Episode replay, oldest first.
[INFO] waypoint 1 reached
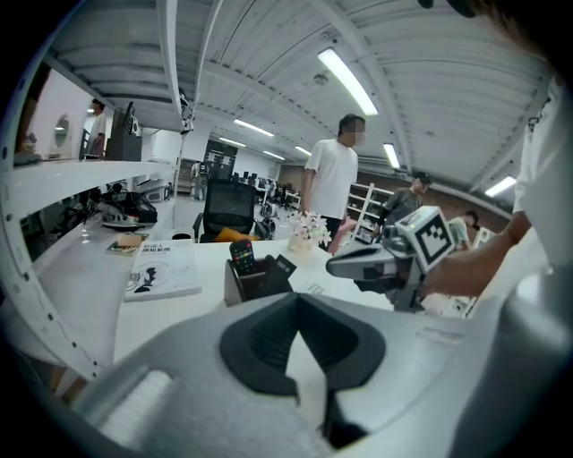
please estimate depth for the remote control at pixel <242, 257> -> 0.25 m, roughly.
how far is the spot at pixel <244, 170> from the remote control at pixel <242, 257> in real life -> Straight line: 5.67 m.
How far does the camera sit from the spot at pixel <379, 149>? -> The camera is 3.10 m from the spot at pixel <379, 149>.
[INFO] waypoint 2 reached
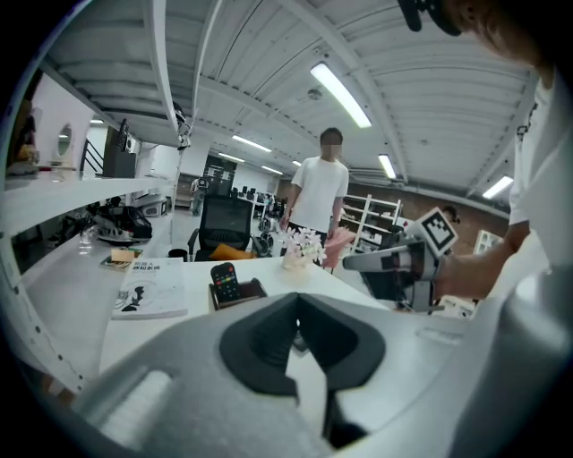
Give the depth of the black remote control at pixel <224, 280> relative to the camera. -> 0.23 m.
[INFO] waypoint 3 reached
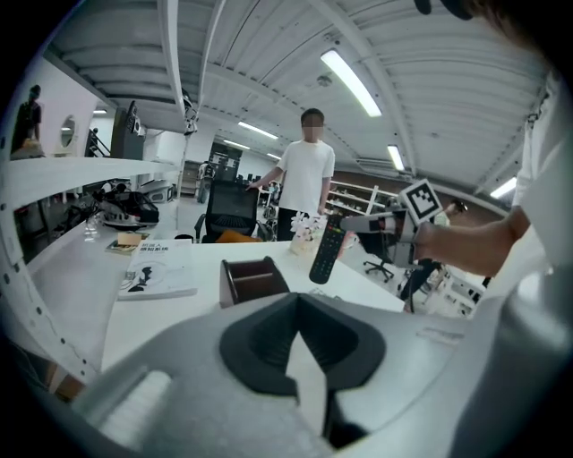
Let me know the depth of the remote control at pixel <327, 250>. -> Maybe 0.27 m.
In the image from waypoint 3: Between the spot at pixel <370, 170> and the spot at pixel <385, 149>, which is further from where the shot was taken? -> The spot at pixel <370, 170>.
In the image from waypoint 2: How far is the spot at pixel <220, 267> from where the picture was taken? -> The depth is 0.23 m.
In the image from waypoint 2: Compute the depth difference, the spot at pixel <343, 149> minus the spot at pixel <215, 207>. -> Something like 2.14 m.
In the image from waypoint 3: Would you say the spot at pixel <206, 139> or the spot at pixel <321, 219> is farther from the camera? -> The spot at pixel <206, 139> lies farther out.
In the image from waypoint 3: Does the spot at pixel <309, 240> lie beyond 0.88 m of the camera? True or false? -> false
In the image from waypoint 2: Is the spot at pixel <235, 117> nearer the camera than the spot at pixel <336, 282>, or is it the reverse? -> The spot at pixel <336, 282> is the nearer one.
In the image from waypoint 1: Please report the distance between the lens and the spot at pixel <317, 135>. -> The depth is 3.56 m.
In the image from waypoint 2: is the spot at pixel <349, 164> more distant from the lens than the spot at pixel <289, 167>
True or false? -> false
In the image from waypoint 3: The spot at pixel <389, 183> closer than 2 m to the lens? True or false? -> false
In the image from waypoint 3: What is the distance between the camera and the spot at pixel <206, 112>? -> Depth: 2.80 m.
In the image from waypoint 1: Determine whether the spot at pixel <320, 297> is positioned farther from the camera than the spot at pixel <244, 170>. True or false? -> false
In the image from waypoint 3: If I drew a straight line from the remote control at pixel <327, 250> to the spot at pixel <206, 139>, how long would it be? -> Around 5.88 m, point to point.
